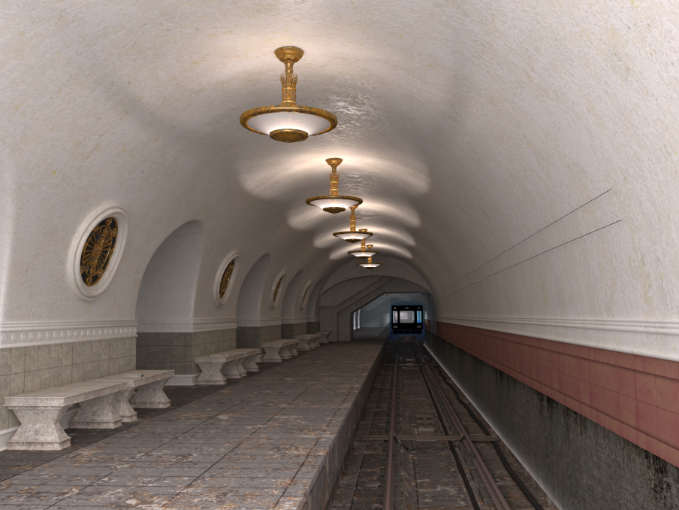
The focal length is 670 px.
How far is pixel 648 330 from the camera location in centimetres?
457

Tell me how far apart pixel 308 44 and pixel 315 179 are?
6461mm

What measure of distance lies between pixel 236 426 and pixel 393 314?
33292mm

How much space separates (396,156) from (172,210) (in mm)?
3604

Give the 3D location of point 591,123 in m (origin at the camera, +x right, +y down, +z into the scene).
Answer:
(1.78, -0.93, 4.69)

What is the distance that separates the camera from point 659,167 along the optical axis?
400 cm

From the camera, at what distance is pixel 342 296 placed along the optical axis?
3172 centimetres

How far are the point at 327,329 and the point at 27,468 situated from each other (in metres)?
26.9

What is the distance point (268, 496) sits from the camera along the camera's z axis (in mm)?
4711

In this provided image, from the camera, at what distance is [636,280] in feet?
15.8

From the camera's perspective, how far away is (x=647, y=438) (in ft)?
15.4

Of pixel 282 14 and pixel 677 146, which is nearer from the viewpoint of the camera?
pixel 677 146

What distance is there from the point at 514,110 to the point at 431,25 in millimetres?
1070

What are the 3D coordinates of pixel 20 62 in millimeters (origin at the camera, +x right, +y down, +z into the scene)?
(-2498, -1510, 5291)

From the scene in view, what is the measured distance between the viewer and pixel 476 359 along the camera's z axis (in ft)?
52.5

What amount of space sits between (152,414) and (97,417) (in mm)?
1072

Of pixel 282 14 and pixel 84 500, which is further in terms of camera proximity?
pixel 282 14

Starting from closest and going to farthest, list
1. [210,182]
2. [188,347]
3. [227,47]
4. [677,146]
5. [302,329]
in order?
1. [677,146]
2. [227,47]
3. [210,182]
4. [188,347]
5. [302,329]

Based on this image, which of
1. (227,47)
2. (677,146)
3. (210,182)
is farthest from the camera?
(210,182)

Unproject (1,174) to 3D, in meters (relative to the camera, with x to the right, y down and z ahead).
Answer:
(-3.04, -0.72, 6.05)

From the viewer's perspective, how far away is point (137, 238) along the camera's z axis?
924 centimetres

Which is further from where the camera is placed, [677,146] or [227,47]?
[227,47]

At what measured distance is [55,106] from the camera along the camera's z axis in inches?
238
